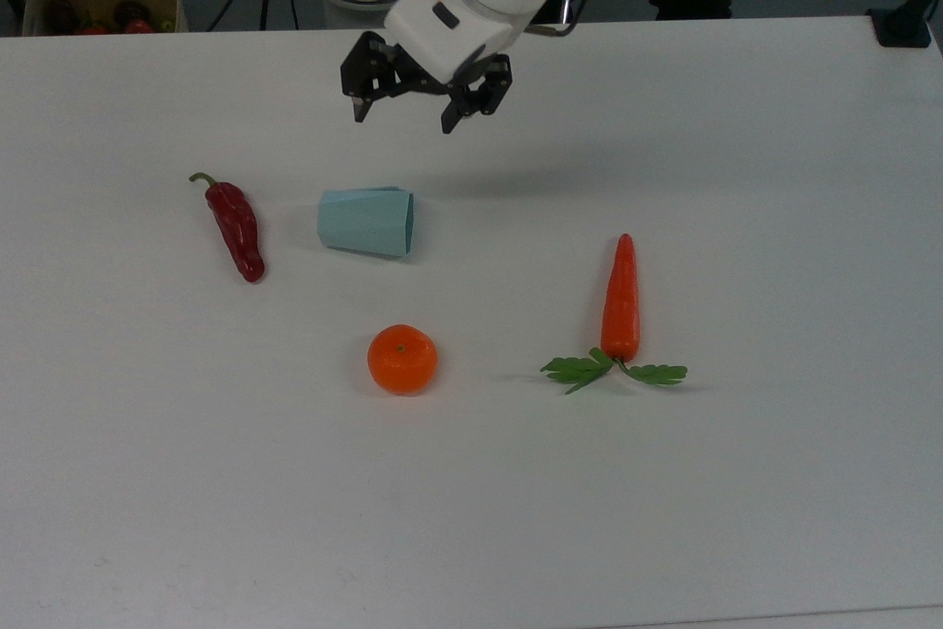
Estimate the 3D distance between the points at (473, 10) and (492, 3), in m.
0.014
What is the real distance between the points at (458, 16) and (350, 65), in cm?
15.8
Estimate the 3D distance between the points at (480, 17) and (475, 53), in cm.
3.0
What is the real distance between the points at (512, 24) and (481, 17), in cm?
2.8
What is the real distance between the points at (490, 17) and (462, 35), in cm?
2.6
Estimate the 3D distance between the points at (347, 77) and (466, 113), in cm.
12.2
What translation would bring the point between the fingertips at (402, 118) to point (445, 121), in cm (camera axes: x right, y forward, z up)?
4.3, 0.9, -0.1
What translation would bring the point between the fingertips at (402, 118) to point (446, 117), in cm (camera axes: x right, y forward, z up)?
4.4, 0.6, 0.2
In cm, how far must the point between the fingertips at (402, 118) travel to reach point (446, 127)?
4.5
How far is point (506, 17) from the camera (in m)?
0.579
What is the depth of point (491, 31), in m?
0.579
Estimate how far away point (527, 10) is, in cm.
58.2
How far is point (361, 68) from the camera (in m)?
0.675
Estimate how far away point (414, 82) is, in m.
0.689
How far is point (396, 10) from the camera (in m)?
0.568
